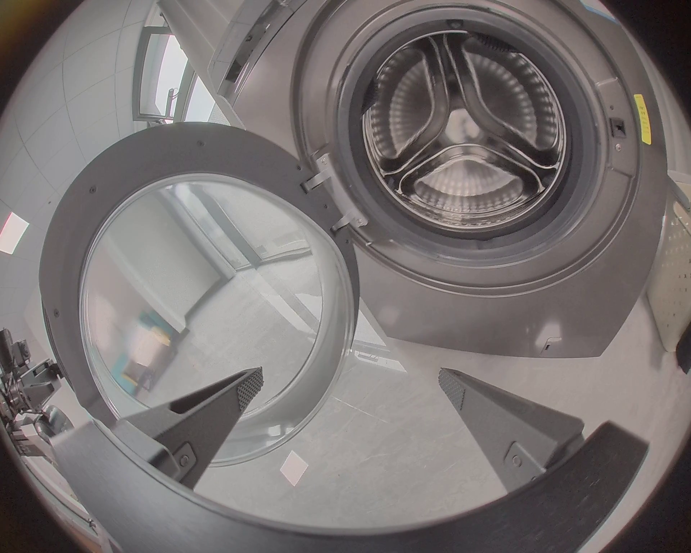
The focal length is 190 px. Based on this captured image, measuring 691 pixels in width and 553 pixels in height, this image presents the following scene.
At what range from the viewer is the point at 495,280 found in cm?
25.2

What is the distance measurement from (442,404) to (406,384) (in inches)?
4.49

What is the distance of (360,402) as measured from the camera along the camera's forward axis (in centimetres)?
48.2

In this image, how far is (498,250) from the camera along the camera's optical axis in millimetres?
221

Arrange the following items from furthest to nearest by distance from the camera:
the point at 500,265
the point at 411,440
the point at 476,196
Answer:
the point at 476,196
the point at 411,440
the point at 500,265

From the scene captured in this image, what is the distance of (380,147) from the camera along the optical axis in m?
0.469

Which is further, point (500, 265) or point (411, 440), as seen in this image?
point (411, 440)

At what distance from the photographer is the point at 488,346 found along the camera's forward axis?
14.39 inches

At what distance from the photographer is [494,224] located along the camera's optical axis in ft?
0.837

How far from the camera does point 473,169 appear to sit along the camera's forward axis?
0.380m

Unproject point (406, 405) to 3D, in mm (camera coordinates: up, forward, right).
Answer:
(-333, 413, 157)

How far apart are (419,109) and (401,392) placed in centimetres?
72.4

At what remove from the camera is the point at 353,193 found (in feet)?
0.946

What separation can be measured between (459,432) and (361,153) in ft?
1.922

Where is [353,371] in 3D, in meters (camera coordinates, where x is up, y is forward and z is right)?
(-0.316, 0.581, 0.026)

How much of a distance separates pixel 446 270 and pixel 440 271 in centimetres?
1.2

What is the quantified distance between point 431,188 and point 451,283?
308 millimetres

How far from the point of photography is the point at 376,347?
0.610m

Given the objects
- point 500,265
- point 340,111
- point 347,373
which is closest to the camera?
point 340,111

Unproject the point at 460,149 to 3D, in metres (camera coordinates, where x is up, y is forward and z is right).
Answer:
(0.312, 0.363, 0.282)

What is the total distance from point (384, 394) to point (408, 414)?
9.2 centimetres

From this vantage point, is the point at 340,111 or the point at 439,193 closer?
the point at 340,111
